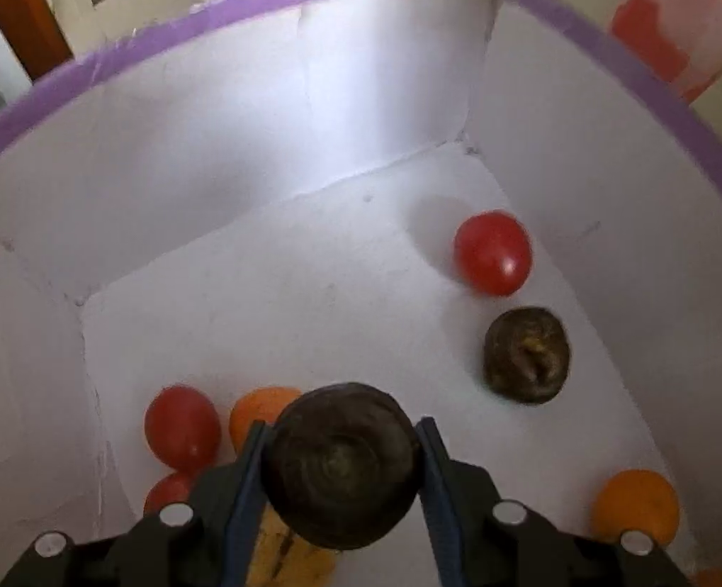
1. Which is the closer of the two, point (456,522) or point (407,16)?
point (456,522)
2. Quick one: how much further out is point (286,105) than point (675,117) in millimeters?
64
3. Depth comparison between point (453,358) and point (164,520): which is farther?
point (453,358)
